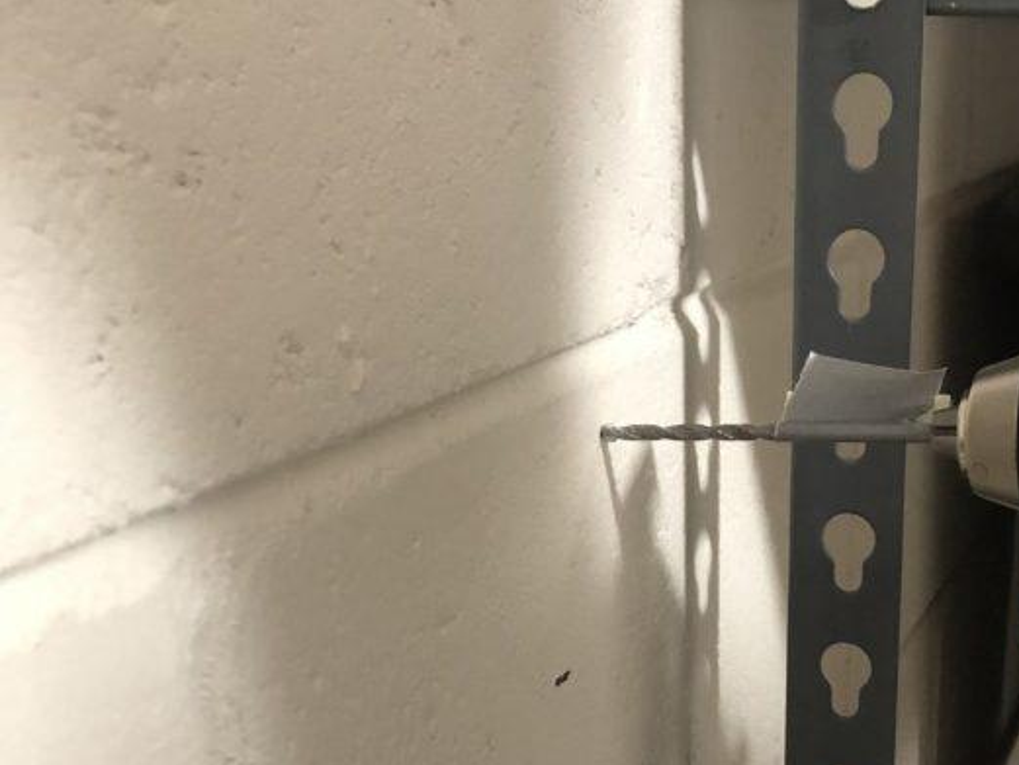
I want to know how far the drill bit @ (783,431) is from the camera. 50.9 centimeters.
